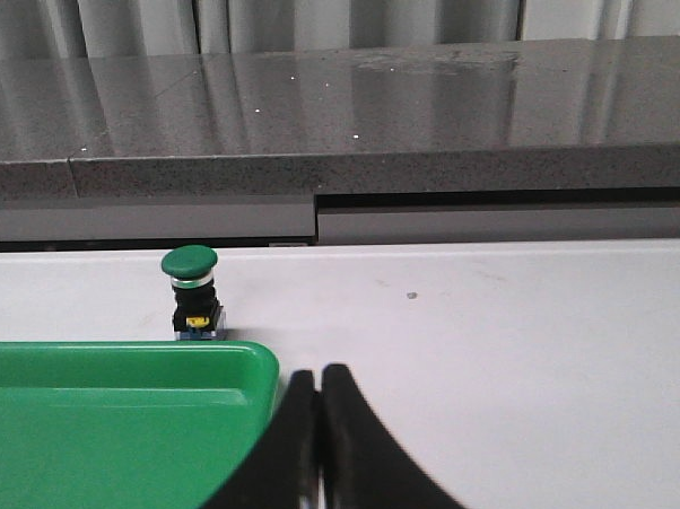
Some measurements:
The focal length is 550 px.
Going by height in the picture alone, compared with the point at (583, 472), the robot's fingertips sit higher.
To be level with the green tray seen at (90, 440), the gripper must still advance 18.1 cm.
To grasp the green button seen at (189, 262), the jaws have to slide left.
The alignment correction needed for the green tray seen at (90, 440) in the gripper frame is 14.0 cm left and 15.2 cm down.
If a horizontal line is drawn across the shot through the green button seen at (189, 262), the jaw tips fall below it.
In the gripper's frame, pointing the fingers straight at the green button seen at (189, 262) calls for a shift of 9.0 cm left and 6.4 cm down.
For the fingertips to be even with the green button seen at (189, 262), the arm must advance 25.3 cm.
